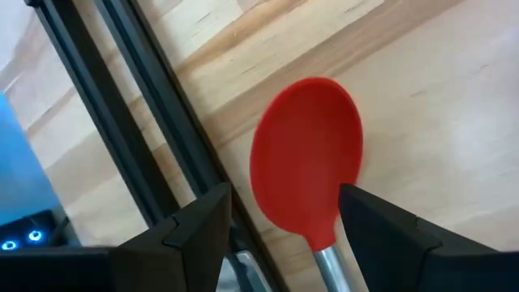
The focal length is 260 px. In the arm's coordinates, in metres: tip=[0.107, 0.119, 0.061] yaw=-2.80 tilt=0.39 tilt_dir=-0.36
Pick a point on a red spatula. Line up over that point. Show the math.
Red spatula: pixel (306, 158)
Going straight down, the gripper lands at: (303, 174)
Offset right in the image ≈ 0.002 m
Offset up in the image ≈ 0.010 m
Image right, in the arm's axes = (cos(yaw), sin(yaw)) = (cos(-2.80), sin(-2.80)) = (-0.942, -0.335)
Image up, in the arm's axes = (-sin(yaw), cos(yaw)) = (0.335, -0.942)
Move = offset right × image right + offset up × image up = 0.002 × (-0.942, -0.335) + 0.010 × (0.335, -0.942) = (0.001, -0.010) m
New position = tip + move = (0.107, 0.119) + (0.001, -0.010) = (0.108, 0.109) m
Length of the move = √(0.001² + (-0.010)²) = 0.010 m
Lined up before the move (within 0.02 m)? 0.010 < 0.02, so yes
